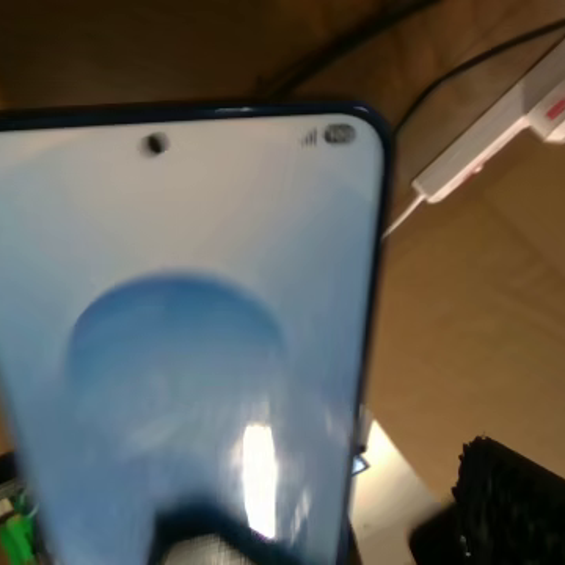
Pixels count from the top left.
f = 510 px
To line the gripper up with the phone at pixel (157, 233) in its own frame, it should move 0.4 inches to the left and 1.6 inches up.
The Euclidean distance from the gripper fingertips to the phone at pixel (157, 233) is 1.7 inches.
